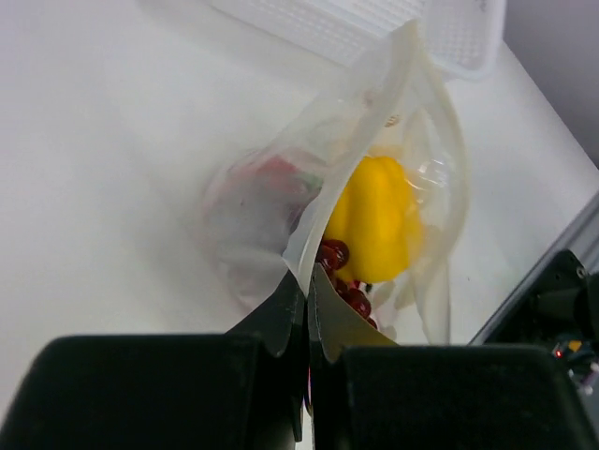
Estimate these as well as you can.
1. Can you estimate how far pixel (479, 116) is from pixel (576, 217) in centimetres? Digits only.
20.6
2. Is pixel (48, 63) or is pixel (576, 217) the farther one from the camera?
pixel (576, 217)
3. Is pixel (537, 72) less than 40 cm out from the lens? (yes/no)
No.
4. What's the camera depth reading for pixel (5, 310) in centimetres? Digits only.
30.4
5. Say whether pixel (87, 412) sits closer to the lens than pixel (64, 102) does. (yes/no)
Yes.
